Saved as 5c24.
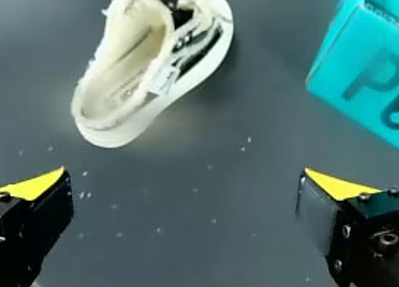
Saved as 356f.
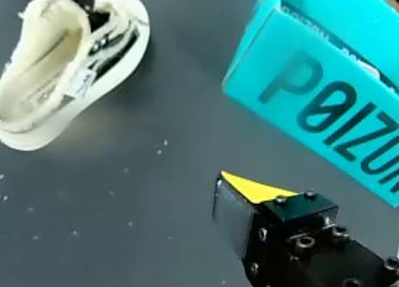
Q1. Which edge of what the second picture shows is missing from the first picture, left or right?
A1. right

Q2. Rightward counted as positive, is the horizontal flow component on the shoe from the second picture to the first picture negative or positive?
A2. positive

